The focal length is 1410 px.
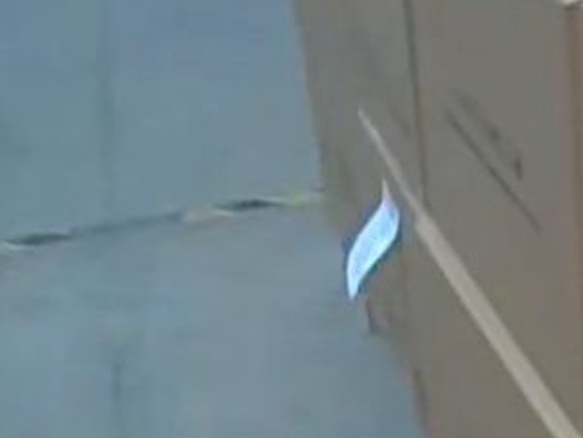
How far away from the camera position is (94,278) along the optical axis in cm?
212.5

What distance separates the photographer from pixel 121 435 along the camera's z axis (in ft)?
5.86

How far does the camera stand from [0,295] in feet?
7.05

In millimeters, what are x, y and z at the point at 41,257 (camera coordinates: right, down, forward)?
(-368, 59, 2189)

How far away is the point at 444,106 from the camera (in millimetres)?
1111

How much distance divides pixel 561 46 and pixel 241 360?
3.855 ft

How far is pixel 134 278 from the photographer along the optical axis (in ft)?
6.89

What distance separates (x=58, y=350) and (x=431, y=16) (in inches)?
41.14

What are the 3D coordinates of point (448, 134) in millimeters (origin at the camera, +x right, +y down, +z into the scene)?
(125, -68, 1126)

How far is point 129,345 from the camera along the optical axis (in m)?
1.98

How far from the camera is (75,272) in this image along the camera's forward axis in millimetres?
2145

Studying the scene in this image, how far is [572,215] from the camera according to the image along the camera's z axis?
83.1 centimetres

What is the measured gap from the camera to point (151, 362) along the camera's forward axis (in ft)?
6.33

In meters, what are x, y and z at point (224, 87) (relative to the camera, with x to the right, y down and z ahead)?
(-0.114, -0.233, 2.554)
